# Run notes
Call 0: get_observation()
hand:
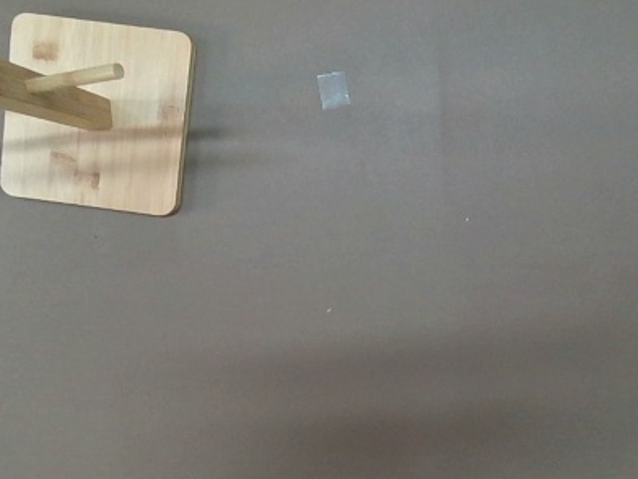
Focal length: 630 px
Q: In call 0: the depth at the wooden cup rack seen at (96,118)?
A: roughly 21.8 in
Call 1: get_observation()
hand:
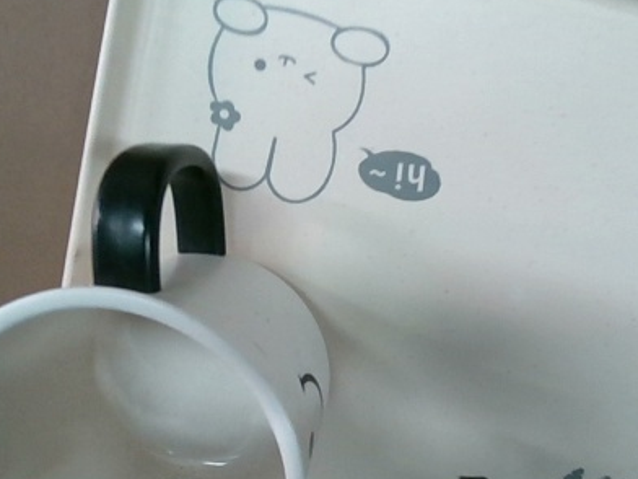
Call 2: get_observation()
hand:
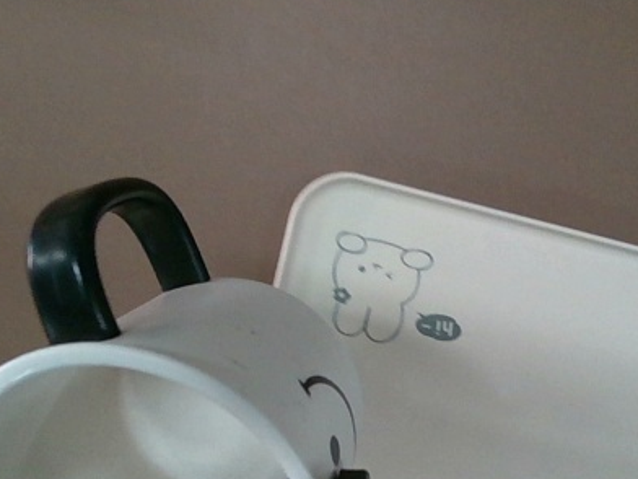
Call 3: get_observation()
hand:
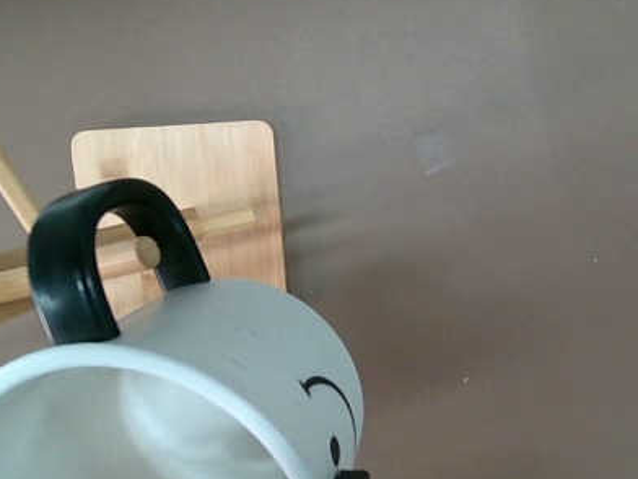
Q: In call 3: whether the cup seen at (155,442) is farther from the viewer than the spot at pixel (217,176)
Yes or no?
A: no
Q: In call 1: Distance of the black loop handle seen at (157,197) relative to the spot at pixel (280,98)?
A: roughly 3.0 in
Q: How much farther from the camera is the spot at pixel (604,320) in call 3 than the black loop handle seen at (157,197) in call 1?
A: 13.8 in
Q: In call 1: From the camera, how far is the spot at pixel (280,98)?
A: roughly 8.5 in
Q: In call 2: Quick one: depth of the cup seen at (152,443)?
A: roughly 8.6 in
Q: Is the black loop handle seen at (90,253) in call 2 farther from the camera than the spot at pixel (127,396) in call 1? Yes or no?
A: no
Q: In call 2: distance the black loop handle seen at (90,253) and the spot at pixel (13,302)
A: roughly 12.3 in
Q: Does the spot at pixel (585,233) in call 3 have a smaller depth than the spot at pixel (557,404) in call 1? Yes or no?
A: no
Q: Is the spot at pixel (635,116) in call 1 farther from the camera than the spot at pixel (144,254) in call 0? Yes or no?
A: no
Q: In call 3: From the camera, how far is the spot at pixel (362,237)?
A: roughly 20.3 in
